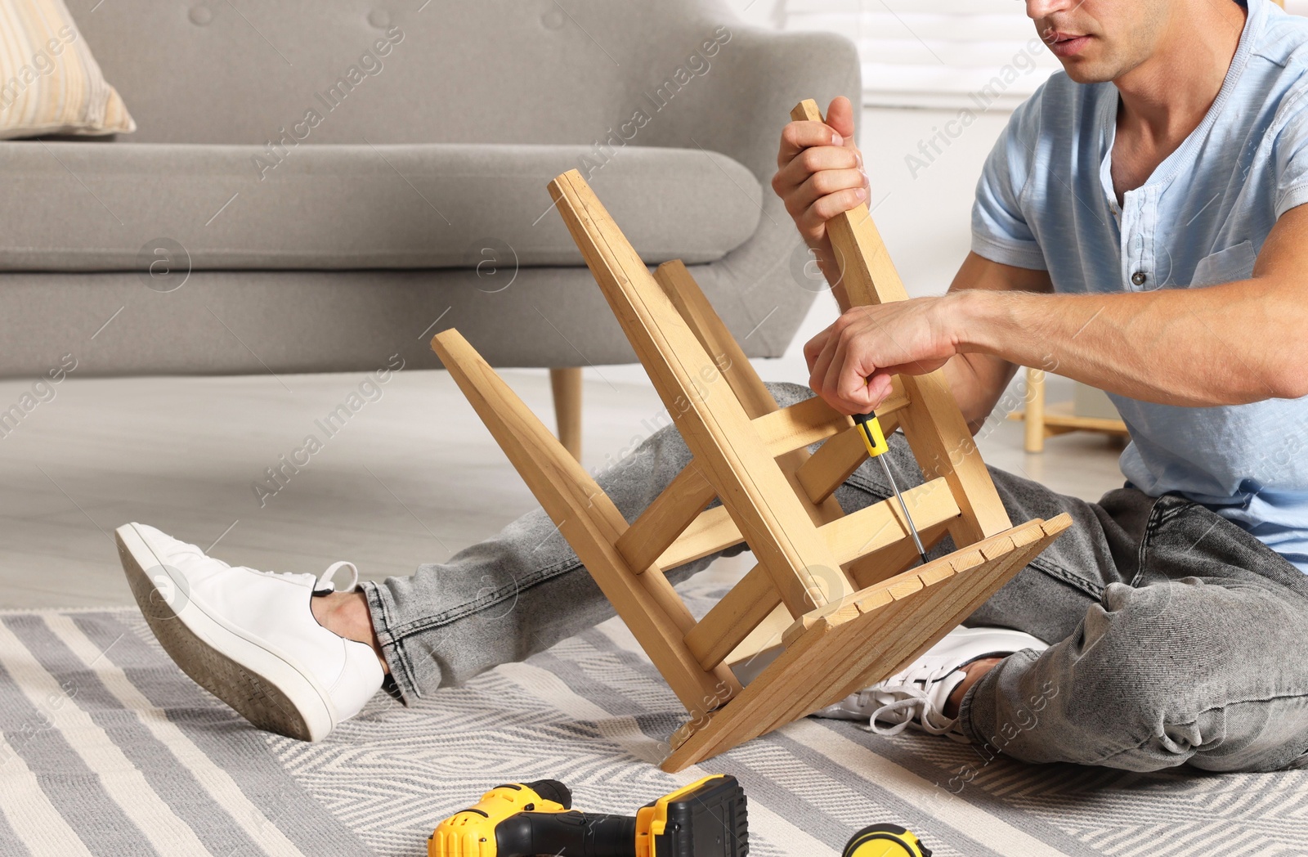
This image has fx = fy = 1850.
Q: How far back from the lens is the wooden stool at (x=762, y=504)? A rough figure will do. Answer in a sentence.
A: The camera is separated from the wooden stool at (x=762, y=504) by 1.4m.
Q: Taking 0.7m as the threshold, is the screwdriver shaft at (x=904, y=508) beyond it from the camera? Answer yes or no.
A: Yes
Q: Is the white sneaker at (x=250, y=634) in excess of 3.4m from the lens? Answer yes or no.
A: No
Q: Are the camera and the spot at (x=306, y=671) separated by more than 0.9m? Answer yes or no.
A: Yes
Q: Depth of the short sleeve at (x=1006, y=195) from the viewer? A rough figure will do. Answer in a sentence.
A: The short sleeve at (x=1006, y=195) appears at a camera distance of 1.8m.
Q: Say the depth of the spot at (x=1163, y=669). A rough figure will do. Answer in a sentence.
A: The z-distance from the camera to the spot at (x=1163, y=669) is 1.4m.
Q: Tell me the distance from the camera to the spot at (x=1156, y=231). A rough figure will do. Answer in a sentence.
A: Measured from the camera, the spot at (x=1156, y=231) is 1.6m away.
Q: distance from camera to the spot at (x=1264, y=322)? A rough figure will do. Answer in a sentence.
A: The spot at (x=1264, y=322) is at a depth of 1.4m.
